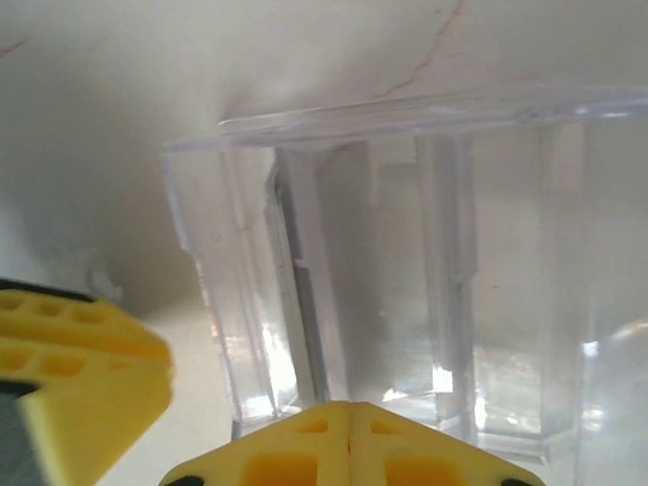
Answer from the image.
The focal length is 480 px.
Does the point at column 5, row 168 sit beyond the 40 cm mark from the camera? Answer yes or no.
no
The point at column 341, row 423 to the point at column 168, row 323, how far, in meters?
0.13 m
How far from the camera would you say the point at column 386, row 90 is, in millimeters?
125 mm
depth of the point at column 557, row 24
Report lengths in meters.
0.10 m
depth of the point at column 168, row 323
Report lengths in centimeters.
19 cm
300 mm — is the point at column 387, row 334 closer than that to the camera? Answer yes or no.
yes
